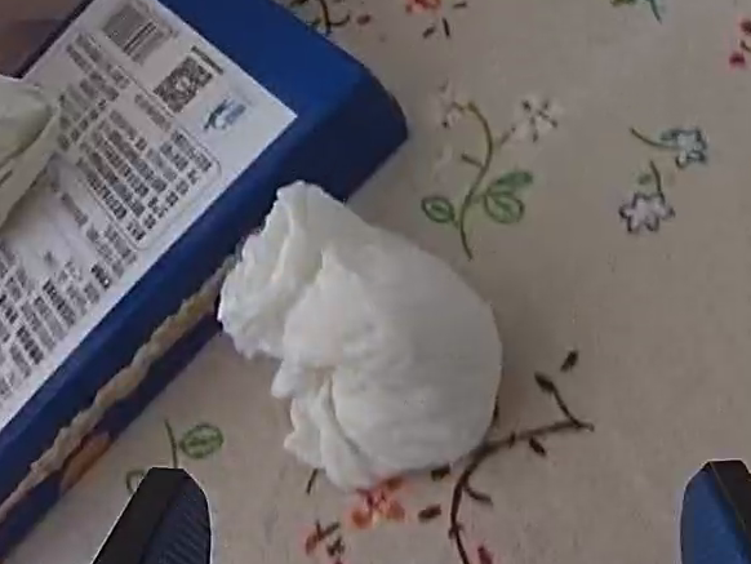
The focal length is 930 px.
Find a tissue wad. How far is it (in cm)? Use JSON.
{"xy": [376, 347], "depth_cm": 13.9}
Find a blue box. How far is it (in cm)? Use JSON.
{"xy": [87, 284], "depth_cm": 17.5}
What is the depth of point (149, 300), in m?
0.170
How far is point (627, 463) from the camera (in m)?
0.147
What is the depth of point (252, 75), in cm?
18.6
